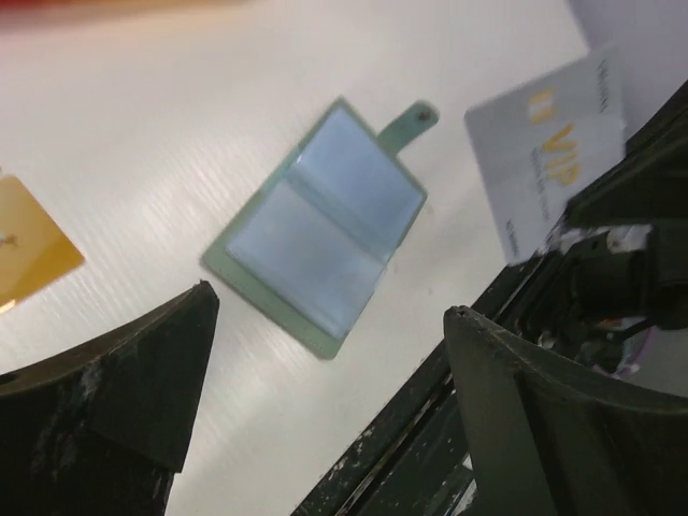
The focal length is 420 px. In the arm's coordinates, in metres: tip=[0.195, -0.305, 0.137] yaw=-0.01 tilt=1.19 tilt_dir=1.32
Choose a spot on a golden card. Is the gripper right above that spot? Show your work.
Golden card: at (37, 253)
Where the gripper would land: (233, 337)
Gap right in the image ≈ -0.100 m
Gap up in the image ≈ 0.037 m
Image right, in the arm's axes = (cos(yaw), sin(yaw)) = (cos(-0.01), sin(-0.01)) = (1.000, -0.010)
Image up, in the arm's axes = (-sin(yaw), cos(yaw)) = (0.010, 1.000)
Move = gap right · image right + gap up · image up = -0.100 · (1.000, -0.010) + 0.037 · (0.010, 1.000) = (-0.100, 0.038) m
New position = tip + move = (0.195, -0.305) + (-0.100, 0.038) = (0.095, -0.267) m
Length of the move = √((-0.100)² + 0.038²) = 0.107 m
Lined up (within 0.02 m)? 0.107 ≥ 0.02, so no
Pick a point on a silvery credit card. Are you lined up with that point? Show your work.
Silvery credit card: at (555, 137)
Where the gripper would land: (233, 337)
Gap right in the image ≈ 0.066 m
Gap up in the image ≈ 0.066 m
Image right, in the arm's axes = (cos(yaw), sin(yaw)) = (cos(-0.01), sin(-0.01)) = (1.000, -0.010)
Image up, in the arm's axes = (-sin(yaw), cos(yaw)) = (0.010, 1.000)
Move = gap right · image right + gap up · image up = 0.066 · (1.000, -0.010) + 0.066 · (0.010, 1.000) = (0.067, 0.065) m
New position = tip + move = (0.195, -0.305) + (0.067, 0.065) = (0.262, -0.240) m
Length of the move = √(0.067² + 0.065²) = 0.093 m
Lined up (within 0.02 m)? 0.093 ≥ 0.02, so no
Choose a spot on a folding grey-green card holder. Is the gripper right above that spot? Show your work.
Folding grey-green card holder: at (309, 246)
Where the gripper would land: (233, 337)
Gap right in the image ≈ 0.041 m
Gap up in the image ≈ 0.058 m
Image right, in the arm's axes = (cos(yaw), sin(yaw)) = (cos(-0.01), sin(-0.01)) = (1.000, -0.010)
Image up, in the arm's axes = (-sin(yaw), cos(yaw)) = (0.010, 1.000)
Move = gap right · image right + gap up · image up = 0.041 · (1.000, -0.010) + 0.058 · (0.010, 1.000) = (0.042, 0.058) m
New position = tip + move = (0.195, -0.305) + (0.042, 0.058) = (0.237, -0.247) m
Length of the move = √(0.042² + 0.058²) = 0.072 m
Lined up (within 0.02 m)? 0.072 ≥ 0.02, so no
